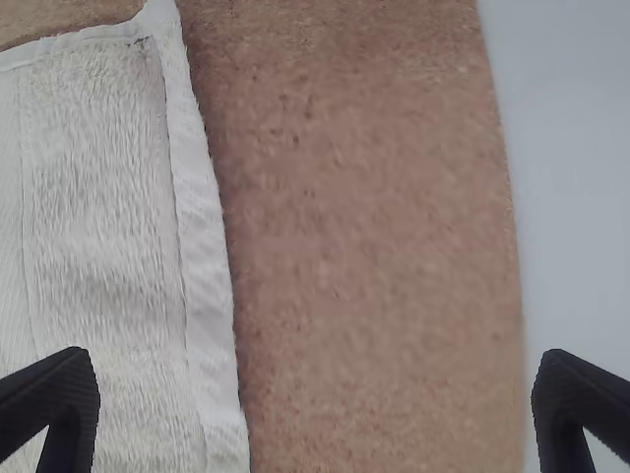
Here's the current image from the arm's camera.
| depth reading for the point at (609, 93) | 0.157 m |
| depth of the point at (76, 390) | 0.089 m |
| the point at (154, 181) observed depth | 0.153 m |
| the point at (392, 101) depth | 0.155 m |
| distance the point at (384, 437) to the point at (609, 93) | 0.139 m |
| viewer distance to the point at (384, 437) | 0.158 m |
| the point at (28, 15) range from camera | 0.152 m |
